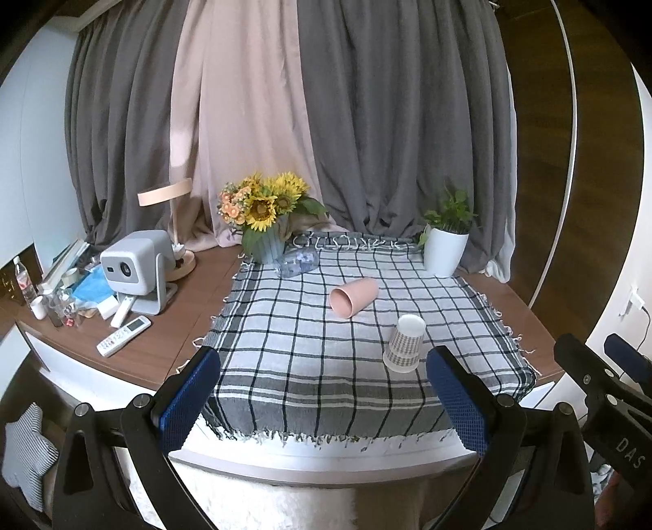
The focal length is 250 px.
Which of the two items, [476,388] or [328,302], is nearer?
[476,388]

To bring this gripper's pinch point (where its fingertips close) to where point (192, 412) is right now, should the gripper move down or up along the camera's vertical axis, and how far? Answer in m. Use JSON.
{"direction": "down", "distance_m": 0.017}

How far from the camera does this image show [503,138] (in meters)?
0.53

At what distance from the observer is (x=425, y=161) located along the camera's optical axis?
73.8 cm

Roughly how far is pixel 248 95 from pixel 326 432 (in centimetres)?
92.9

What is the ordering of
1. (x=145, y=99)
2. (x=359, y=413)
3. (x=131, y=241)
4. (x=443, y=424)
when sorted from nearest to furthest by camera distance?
1. (x=359, y=413)
2. (x=443, y=424)
3. (x=131, y=241)
4. (x=145, y=99)

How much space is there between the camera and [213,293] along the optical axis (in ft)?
2.09

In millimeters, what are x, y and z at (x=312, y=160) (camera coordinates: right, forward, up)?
(-37, 802, 403)

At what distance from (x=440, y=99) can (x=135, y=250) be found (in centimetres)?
95.9

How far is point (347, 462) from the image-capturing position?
51.3 centimetres

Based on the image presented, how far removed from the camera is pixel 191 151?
2.321 ft

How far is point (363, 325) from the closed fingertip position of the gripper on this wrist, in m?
0.43

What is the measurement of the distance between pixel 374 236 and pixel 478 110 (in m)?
0.59

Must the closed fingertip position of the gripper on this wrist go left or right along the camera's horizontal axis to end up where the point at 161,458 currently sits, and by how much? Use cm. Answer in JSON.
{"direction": "left", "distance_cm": 4.4}

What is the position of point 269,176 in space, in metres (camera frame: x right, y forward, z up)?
(-0.179, 0.771, 0.333)

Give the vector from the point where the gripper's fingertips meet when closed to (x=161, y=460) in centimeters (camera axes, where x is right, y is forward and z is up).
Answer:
(-4.3, -8.8, -1.5)

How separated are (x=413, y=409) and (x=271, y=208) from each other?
546mm

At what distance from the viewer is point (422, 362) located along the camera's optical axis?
449 millimetres

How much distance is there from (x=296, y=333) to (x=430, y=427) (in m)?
0.36

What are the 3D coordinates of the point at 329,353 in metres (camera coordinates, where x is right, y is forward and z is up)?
(0.012, 0.473, -0.149)

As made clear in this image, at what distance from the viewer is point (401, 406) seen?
1.234ft

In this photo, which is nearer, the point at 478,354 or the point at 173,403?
the point at 173,403

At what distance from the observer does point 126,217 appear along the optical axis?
724mm

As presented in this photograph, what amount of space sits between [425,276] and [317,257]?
0.34 m

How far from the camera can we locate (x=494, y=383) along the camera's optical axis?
1.246 ft

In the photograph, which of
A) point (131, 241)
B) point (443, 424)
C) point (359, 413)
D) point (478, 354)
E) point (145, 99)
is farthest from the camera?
point (145, 99)

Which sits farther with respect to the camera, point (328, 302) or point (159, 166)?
point (159, 166)
